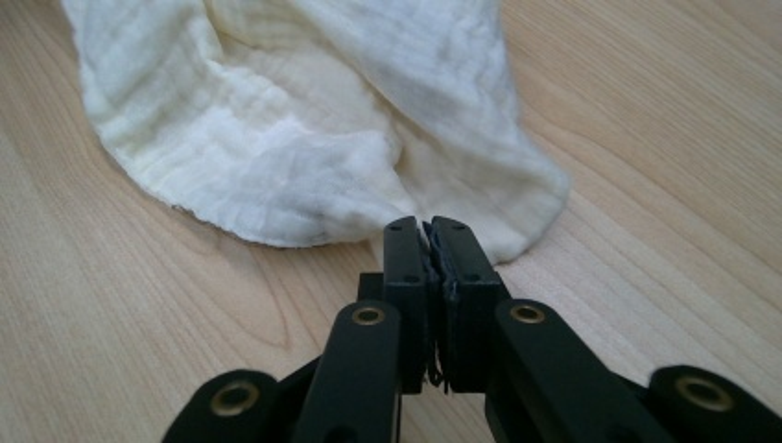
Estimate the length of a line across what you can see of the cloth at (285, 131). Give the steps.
True size ≈ 13.3 cm
Opposite edges: (96, 131), (521, 131)
Size in pixels = 521 - 96 = 425 px
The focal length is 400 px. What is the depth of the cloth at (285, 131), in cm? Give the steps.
Depth = focal length × true size / size in pixels = 400 × 13.3 / 425 = 12.5 cm
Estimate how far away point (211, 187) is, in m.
0.12
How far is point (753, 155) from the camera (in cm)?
14.4
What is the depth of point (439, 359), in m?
0.08
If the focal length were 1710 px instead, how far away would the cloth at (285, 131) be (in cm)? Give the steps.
Depth = focal length × true size / size in pixels = 1710 × 13.3 / 425 = 53.5 cm
